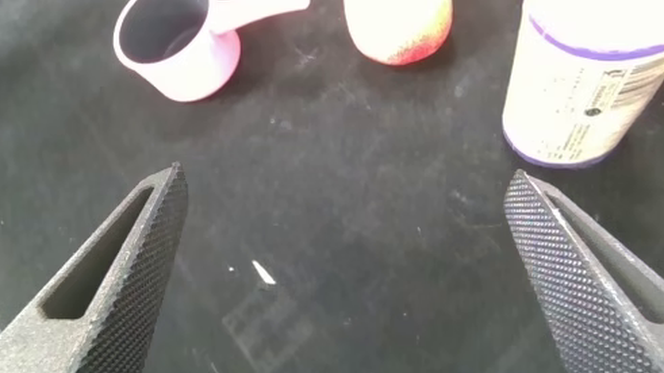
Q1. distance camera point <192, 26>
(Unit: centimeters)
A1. 39.7

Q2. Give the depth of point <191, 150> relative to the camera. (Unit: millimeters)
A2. 348

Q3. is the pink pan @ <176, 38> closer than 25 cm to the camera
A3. no

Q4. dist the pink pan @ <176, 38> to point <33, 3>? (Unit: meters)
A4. 0.228

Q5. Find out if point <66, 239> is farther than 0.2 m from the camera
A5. yes

